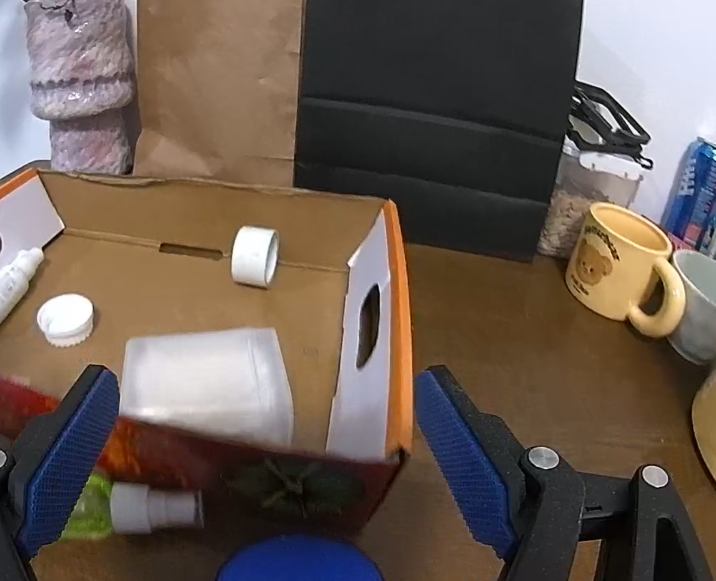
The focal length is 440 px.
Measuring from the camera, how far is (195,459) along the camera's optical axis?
0.156m

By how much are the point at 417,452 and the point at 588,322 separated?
0.722 feet

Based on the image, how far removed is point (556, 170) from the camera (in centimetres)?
37.7

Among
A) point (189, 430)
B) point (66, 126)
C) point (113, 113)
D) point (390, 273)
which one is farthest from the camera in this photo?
point (113, 113)

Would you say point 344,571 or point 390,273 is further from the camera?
point 390,273

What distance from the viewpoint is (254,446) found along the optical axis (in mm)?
147

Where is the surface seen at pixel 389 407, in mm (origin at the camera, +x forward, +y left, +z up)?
(177, -14, -48)

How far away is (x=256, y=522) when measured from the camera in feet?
0.609

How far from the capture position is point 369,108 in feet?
1.209

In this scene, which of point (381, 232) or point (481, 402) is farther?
point (381, 232)

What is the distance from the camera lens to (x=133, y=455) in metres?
0.162

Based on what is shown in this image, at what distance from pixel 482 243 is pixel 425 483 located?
0.266 m

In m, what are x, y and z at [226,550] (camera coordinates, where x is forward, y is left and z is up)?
(0.170, 0.053, -0.122)

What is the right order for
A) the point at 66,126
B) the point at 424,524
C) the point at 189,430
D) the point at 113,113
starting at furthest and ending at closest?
the point at 113,113 > the point at 66,126 > the point at 424,524 > the point at 189,430

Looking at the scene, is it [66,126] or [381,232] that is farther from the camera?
[66,126]

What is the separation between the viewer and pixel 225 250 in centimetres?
36.0

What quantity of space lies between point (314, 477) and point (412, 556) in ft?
0.250

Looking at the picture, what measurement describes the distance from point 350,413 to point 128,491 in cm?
11.3

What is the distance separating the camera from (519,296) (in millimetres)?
377

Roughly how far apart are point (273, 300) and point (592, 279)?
11.20 inches

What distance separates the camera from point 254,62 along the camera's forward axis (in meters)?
0.388

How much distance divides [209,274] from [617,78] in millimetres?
504

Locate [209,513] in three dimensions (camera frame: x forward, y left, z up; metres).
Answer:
(0.184, 0.066, -0.110)
